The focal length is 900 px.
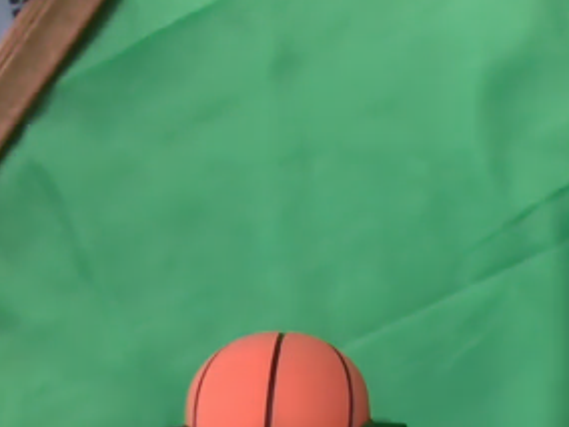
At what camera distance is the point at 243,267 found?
0.443m

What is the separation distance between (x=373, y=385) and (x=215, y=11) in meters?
0.197

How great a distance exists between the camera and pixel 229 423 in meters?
0.152

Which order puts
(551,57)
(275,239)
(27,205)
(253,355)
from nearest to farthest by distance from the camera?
1. (253,355)
2. (551,57)
3. (275,239)
4. (27,205)

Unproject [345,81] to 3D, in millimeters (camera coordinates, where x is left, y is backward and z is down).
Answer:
(-29, -431, -63)

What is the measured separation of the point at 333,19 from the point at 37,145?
0.165 metres

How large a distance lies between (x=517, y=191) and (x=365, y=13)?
0.362 feet

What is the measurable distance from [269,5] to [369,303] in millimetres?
152

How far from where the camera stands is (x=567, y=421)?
40.8 cm

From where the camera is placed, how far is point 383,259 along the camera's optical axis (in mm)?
427

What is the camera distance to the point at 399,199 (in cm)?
42.5

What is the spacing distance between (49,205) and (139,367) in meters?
0.095

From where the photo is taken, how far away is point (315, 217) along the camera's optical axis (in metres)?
0.434

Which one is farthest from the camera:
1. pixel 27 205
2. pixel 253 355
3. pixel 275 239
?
pixel 27 205

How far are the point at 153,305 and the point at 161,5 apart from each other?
0.150 metres

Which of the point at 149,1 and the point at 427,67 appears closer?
the point at 427,67

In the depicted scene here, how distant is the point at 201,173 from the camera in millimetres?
447

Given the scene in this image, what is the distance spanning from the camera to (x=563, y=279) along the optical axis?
408 mm

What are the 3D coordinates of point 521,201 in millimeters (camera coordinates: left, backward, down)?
(-108, -412, -6)

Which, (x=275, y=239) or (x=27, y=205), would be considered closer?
(x=275, y=239)

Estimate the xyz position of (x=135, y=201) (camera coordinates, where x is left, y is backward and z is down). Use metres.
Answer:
(0.075, -0.455, -0.006)

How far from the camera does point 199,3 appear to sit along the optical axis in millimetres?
447

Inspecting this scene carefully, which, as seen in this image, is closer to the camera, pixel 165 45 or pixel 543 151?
pixel 543 151
